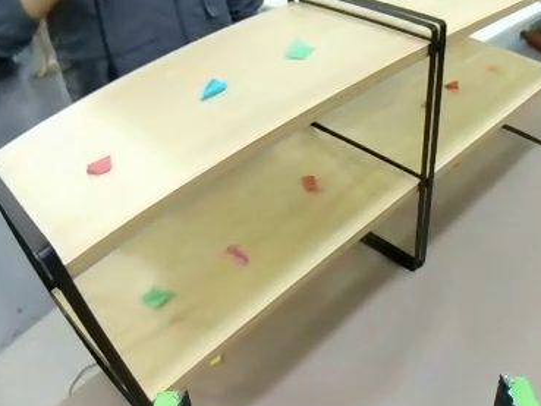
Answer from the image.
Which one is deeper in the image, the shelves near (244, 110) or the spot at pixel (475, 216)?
The spot at pixel (475, 216)

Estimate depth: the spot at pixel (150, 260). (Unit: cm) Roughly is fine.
57 centimeters

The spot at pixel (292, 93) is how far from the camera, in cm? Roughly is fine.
44 centimeters

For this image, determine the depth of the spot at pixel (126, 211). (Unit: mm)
354 millimeters

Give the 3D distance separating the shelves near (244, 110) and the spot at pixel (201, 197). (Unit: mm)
227 millimeters

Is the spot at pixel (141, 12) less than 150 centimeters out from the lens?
Yes

